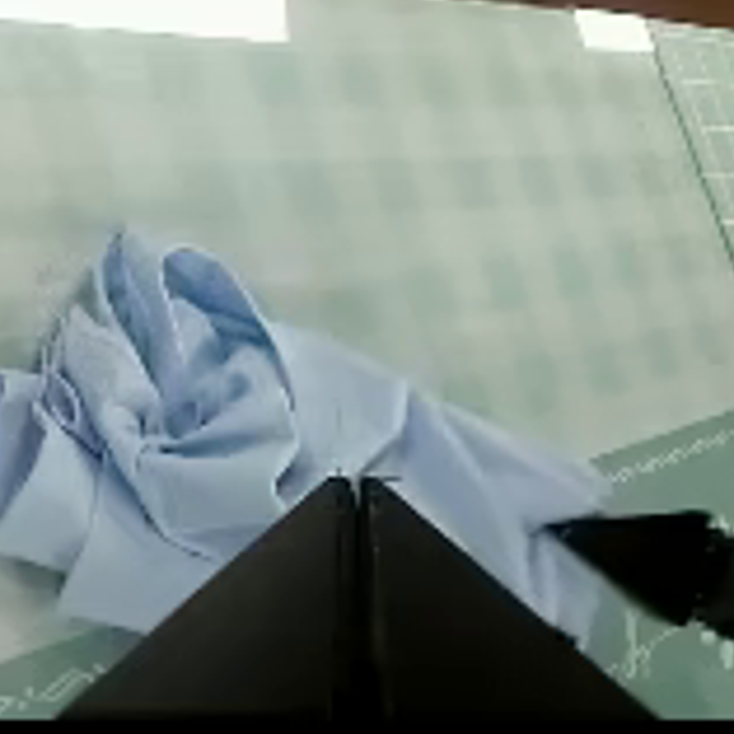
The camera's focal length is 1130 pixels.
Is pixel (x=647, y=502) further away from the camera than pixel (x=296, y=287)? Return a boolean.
true
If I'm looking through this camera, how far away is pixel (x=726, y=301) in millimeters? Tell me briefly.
From the viewpoint of this photo, pixel (x=726, y=301) is 980 mm away.
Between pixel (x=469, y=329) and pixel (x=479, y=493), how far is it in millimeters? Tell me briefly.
In the real scene, pixel (x=479, y=493) and pixel (x=469, y=329) are separated by 114 mm, point to point.
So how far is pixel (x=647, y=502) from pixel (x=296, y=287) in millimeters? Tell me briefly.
Measured point to point, pixel (x=647, y=502) and pixel (x=296, y=287) are 324 mm apart.
